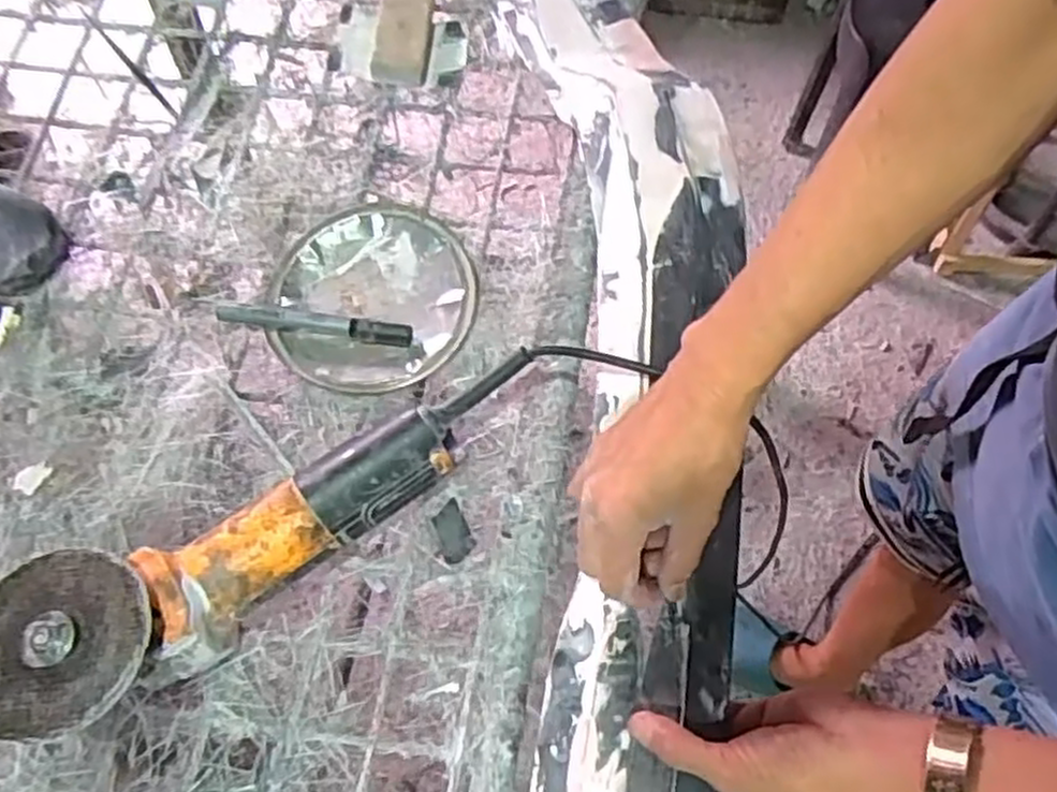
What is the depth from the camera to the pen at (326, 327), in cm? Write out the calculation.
Opposite edges: (214, 309), (414, 338)
Actual span parallel to the image plane ≈ 14.7 cm
Apparent span = √((414 - 214)² + (338 - 309)²) = 202 px
Focal length ≈ 820 px
Depth = focal length × actual span / apparent span = 820 × 14.7 / 202 = 59.7 cm
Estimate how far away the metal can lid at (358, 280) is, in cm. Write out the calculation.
Opposite edges: (267, 298), (479, 298)
Actual span parallel to the image plane ≈ 15.8 cm
Apparent span = 479 - 267 = 212 px
Depth = focal length × actual span / apparent span = 820 × 15.8 / 212 = 61.1 cm
